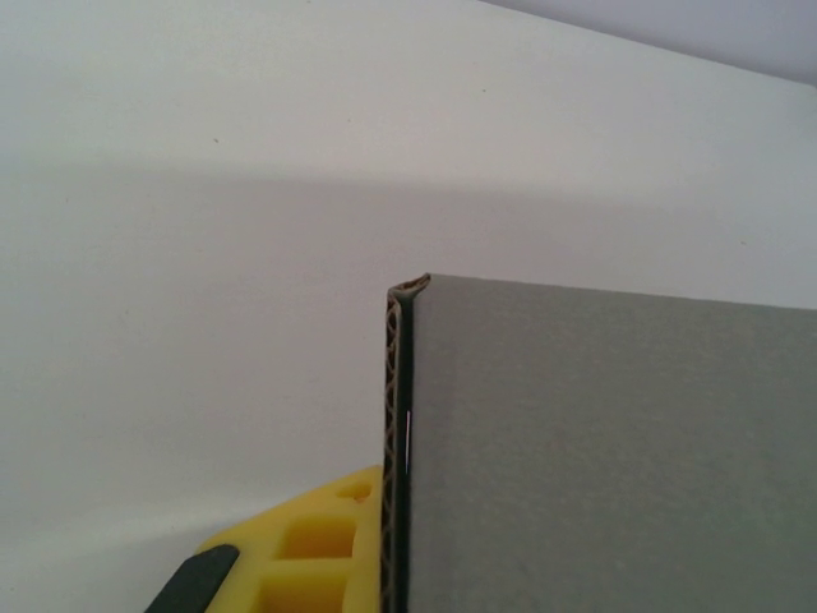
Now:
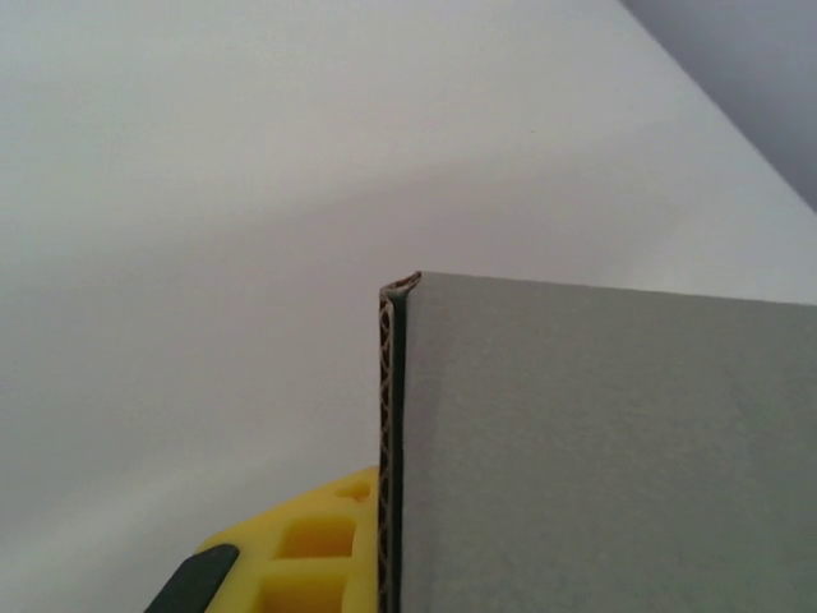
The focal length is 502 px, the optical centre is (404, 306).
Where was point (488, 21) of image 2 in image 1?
[715, 121]
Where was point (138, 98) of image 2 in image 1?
[401, 109]
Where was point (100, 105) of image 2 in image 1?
[371, 106]
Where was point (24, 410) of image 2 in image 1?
[256, 345]
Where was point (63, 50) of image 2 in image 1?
[353, 55]
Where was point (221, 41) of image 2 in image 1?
[477, 79]
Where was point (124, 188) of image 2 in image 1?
[375, 180]
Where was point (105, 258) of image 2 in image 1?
[347, 235]
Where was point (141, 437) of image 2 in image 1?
[340, 405]
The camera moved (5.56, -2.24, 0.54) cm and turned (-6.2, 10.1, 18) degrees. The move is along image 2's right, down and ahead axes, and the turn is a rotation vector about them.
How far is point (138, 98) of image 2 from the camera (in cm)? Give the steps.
Same point in image 1: (401, 109)
Lens distortion: small
Without the rotation = (401, 109) rotated by (6.2, -10.1, -18) degrees = (235, 63)
Parallax in x = 235 - 138 = 97 px
Pixels from centre = 235 - 404 = -169 px
Depth = (focal length * move right - pixels from centre * move ahead) / parallax = (502 * 5.56 - (-169) * 0.54) / 97 = (2791.12 - (-91.26)) / 97 = 2882.38 / 97 = 29.7 cm
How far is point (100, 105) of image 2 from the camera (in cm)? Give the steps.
Same point in image 1: (371, 106)
Lens distortion: small
Without the rotation = (371, 106) rotated by (6.2, -10.1, -18) degrees = (202, 68)
Parallax in x = 202 - 100 = 102 px
Pixels from centre = 202 - 404 = -202 px
Depth = (focal length * move right - pixels from centre * move ahead) / parallax = (502 * 5.56 - (-202) * 0.54) / 102 = (2791.12 - (-109.08)) / 102 = 2900.2 / 102 = 28.4 cm
